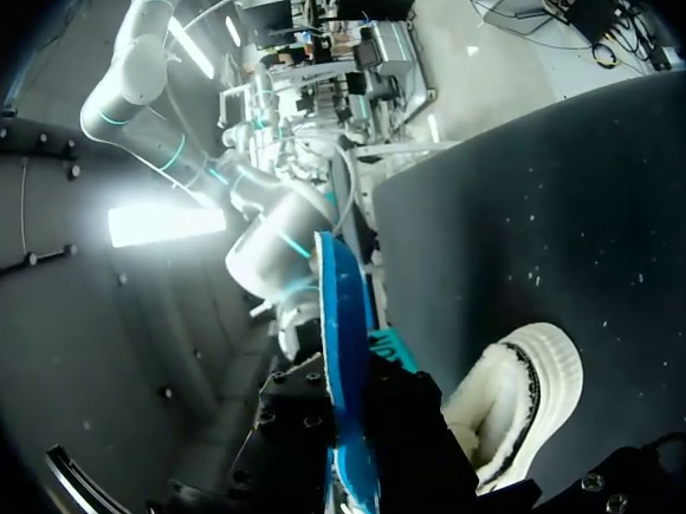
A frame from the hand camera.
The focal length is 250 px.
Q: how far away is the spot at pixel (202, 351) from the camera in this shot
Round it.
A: 3.1 meters.
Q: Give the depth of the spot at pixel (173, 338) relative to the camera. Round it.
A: 2.5 meters.
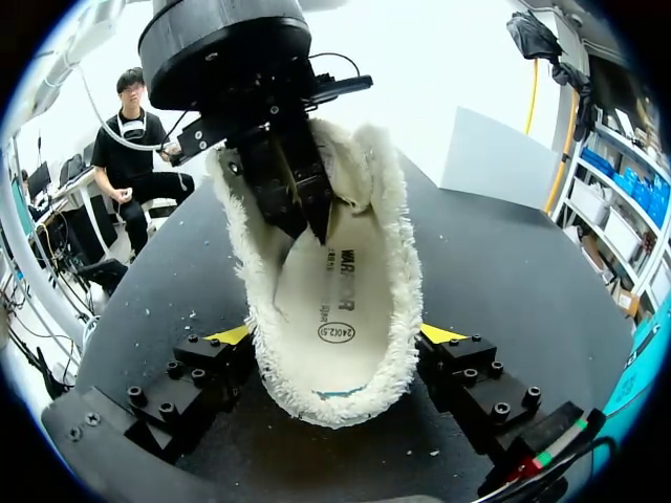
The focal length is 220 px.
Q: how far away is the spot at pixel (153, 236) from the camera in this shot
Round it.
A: 0.2 meters.
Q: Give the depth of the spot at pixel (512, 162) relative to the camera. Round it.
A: 0.3 meters.
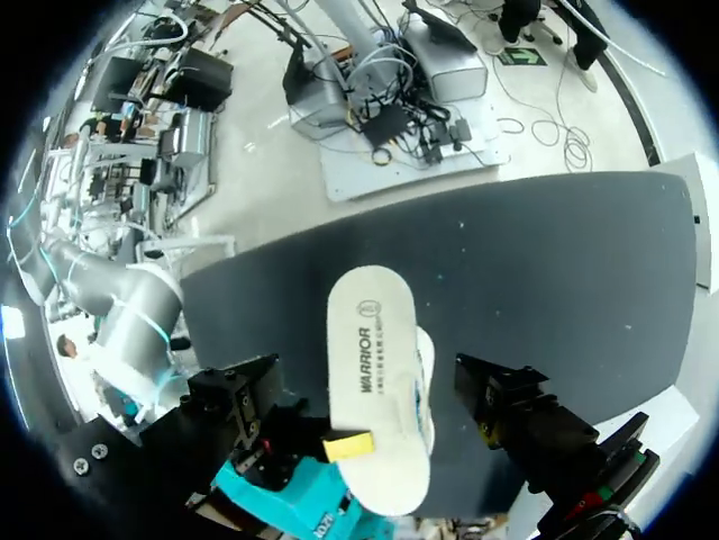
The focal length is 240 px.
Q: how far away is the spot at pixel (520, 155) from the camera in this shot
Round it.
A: 0.8 meters.
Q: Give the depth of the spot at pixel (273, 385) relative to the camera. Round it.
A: 0.1 meters.
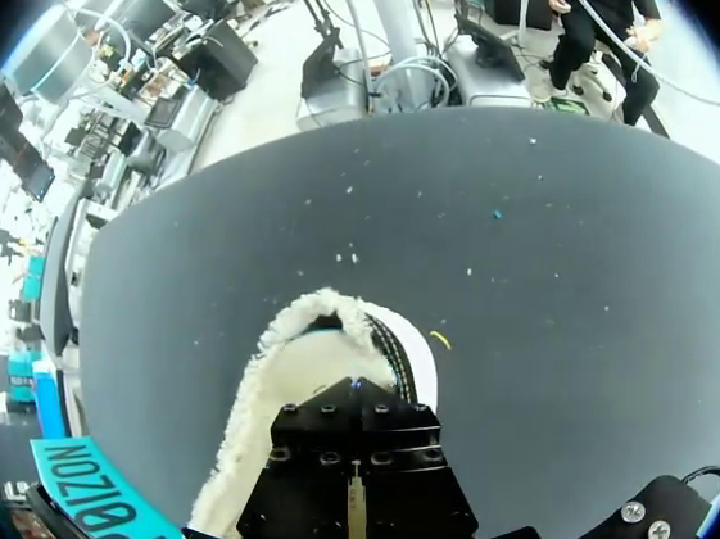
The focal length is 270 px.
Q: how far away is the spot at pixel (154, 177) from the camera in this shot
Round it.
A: 1.4 meters.
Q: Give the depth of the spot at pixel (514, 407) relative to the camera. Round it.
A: 0.1 meters.
